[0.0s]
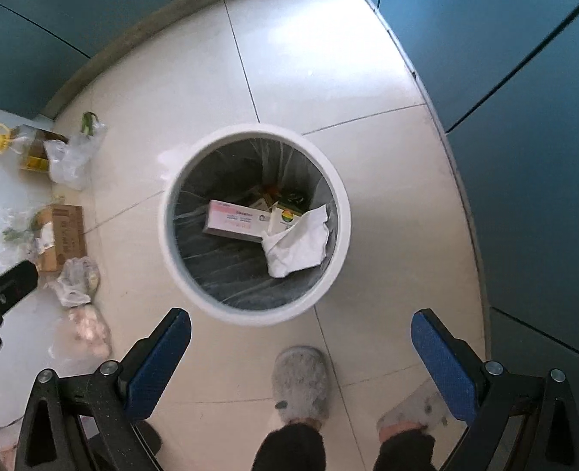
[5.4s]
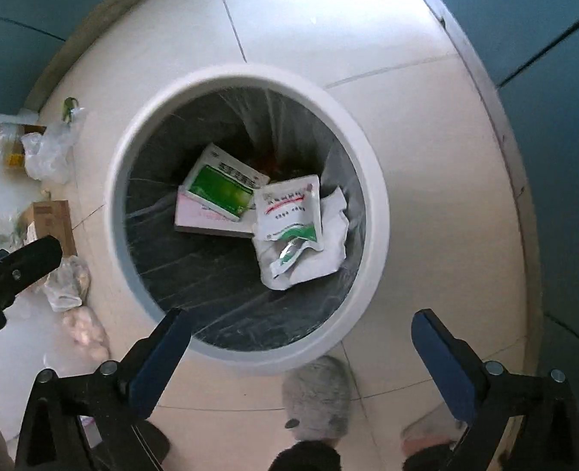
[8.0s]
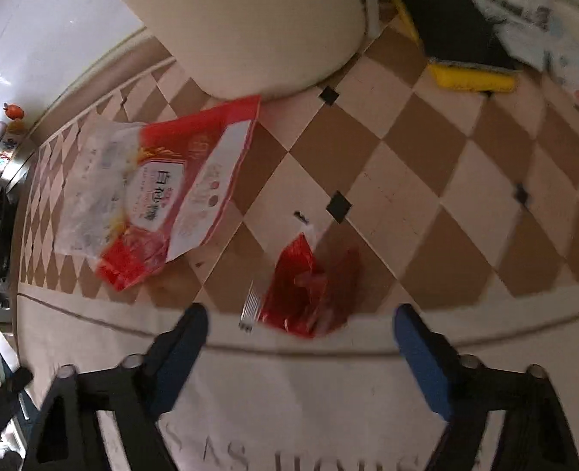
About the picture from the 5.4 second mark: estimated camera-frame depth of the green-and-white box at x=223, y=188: 27 cm
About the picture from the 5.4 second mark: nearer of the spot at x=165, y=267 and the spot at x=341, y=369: The spot at x=165, y=267
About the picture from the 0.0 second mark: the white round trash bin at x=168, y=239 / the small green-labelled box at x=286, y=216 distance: 17 cm
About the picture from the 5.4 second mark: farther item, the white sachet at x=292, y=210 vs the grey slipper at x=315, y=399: The grey slipper
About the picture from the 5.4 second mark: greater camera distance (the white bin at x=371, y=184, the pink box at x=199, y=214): The pink box
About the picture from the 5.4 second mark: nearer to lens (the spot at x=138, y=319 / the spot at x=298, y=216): The spot at x=298, y=216
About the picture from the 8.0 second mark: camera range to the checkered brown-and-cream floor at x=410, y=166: 14 cm
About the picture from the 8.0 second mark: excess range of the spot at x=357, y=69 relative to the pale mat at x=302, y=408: 2 cm
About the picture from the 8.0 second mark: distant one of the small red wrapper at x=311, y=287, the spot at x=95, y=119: The spot at x=95, y=119
